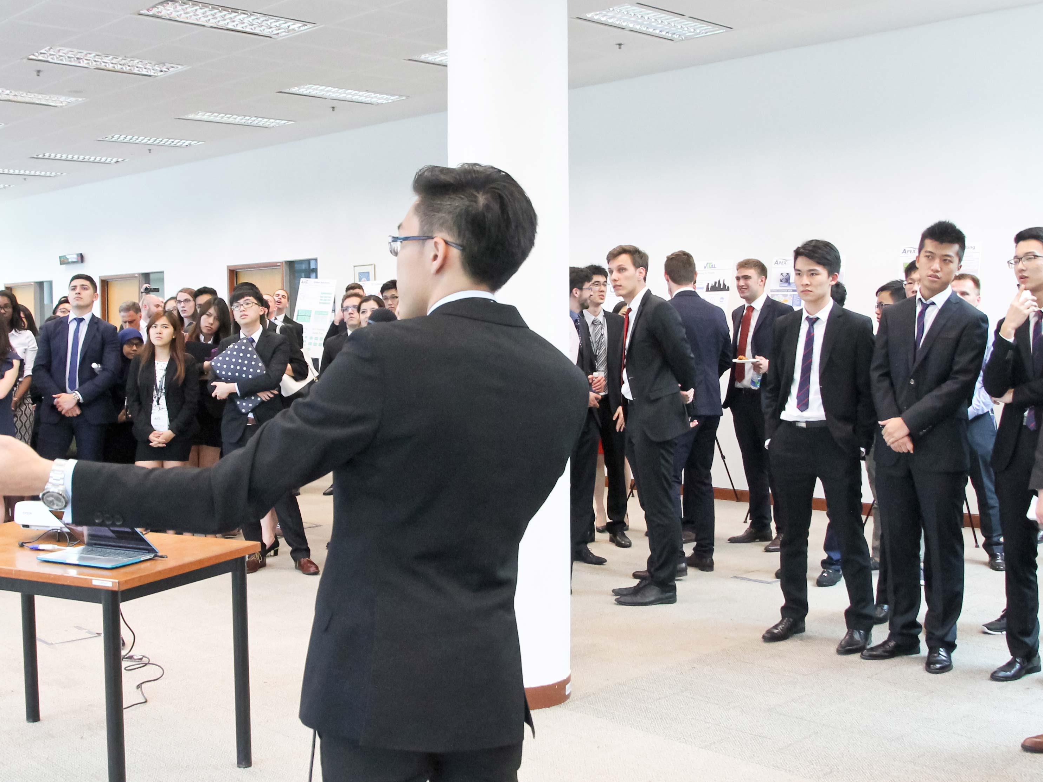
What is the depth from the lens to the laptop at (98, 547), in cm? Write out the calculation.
Edges: (42, 555), (158, 555)
Real span across the view ~ 32.5 cm
Apparent span = 158 - 42 = 116 px
Focal length ~ 1170 px
Distance from the camera = focal length * real span / apparent span = 1170 * 32.5 / 116 = 327.8 cm
